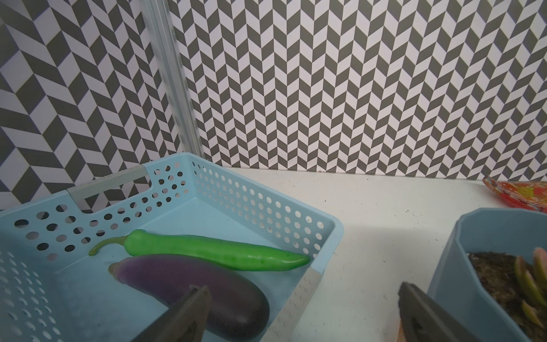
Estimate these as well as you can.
From where the camera is, is point (395, 130) the more distant one compared to point (98, 248)?
Yes
Can you see the green pepper?
Yes
How far does the camera sit from point (153, 11)? Roughly is fine.
340 mm
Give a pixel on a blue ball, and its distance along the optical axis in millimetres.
Blue ball not visible
